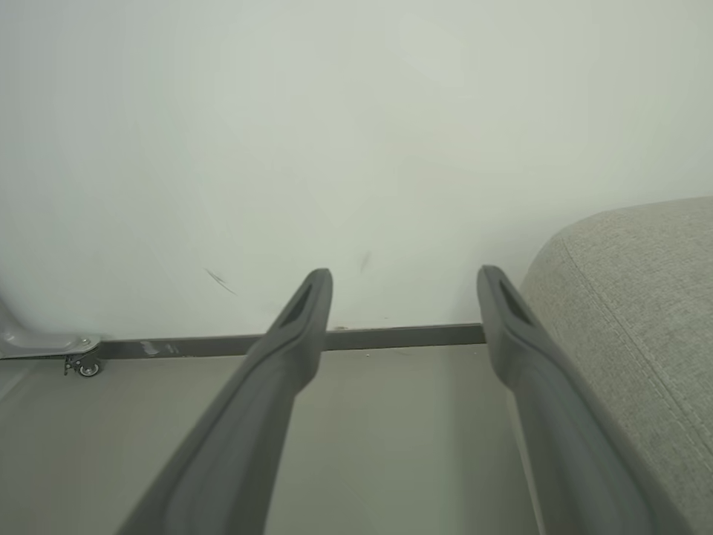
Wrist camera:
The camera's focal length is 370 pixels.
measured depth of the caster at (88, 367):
80.3 cm
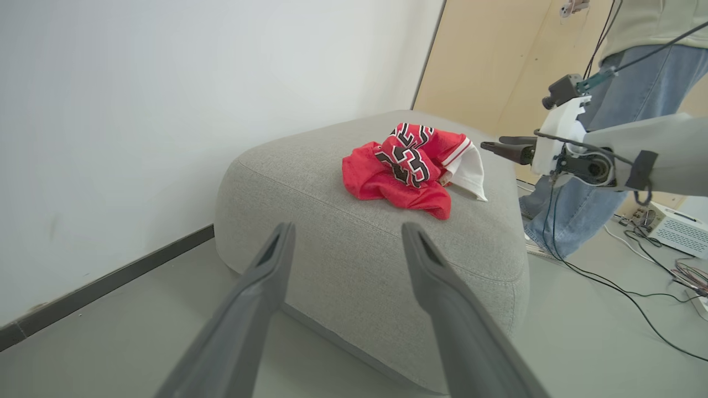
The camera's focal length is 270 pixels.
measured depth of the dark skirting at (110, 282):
59.0 cm
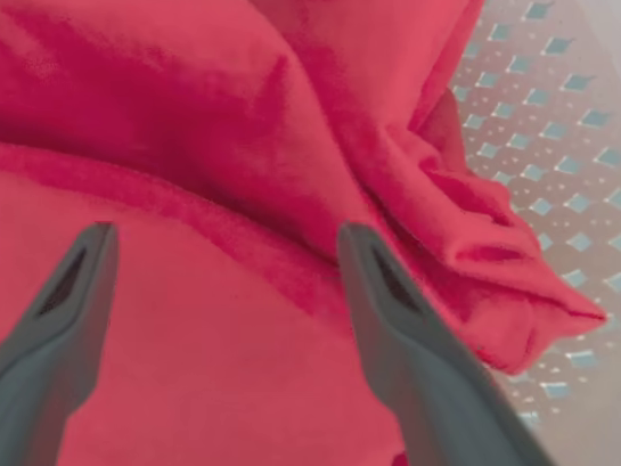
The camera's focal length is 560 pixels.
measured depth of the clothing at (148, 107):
15.0 cm
